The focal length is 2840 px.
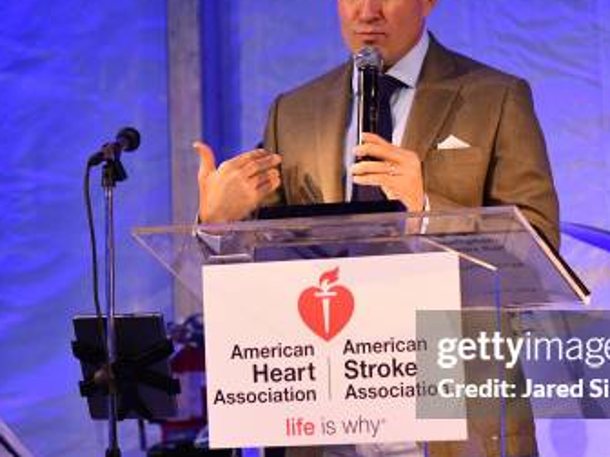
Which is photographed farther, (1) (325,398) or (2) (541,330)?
(2) (541,330)

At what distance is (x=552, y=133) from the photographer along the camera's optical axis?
11.3 m

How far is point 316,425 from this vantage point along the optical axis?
16.8 feet

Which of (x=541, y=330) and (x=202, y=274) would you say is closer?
(x=202, y=274)

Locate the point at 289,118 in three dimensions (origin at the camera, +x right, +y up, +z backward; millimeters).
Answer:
(-37, 264, -6833)

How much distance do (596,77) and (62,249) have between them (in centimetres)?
231

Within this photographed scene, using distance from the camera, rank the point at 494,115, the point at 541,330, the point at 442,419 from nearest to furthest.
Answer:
1. the point at 442,419
2. the point at 494,115
3. the point at 541,330

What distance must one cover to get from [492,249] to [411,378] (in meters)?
0.31

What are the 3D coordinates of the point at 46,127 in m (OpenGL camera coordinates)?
(-1.07, 0.42, -11.77)

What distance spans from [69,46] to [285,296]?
6.76 meters

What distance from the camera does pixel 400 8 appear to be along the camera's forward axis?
6900 millimetres

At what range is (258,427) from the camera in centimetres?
514

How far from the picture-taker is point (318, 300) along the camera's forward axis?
5167mm

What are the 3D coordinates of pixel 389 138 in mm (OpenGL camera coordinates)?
(192, 205, -6473)

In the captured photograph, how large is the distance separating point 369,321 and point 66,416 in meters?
6.59

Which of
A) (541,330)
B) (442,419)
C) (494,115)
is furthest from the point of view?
(541,330)

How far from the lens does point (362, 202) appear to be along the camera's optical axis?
535 cm

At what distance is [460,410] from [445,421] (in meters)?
0.05

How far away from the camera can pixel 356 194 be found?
19.4 feet

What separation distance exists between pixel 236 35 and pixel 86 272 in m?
1.17

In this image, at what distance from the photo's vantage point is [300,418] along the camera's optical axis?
514 cm

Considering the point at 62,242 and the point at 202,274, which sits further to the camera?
the point at 62,242

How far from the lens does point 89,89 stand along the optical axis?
1180 cm
